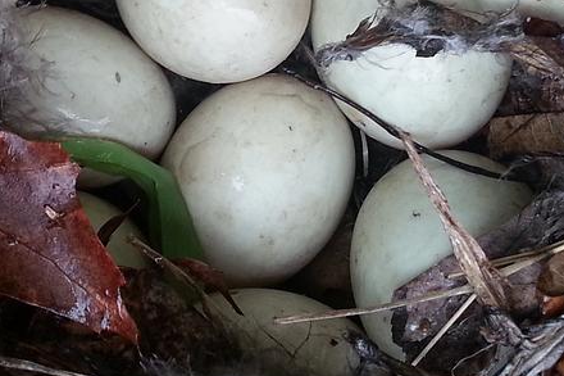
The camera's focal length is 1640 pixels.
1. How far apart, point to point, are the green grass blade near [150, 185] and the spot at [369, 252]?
I'd say 5.3 cm.
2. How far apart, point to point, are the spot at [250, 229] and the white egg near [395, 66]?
I'd say 5.2 cm.
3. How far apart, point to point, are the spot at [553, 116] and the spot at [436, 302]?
I'd say 5.6 cm.
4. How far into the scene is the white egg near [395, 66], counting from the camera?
That's 38.5 cm.
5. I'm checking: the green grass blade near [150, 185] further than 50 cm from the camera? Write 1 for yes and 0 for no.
0
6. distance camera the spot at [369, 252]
I'd estimate 38.1 cm.
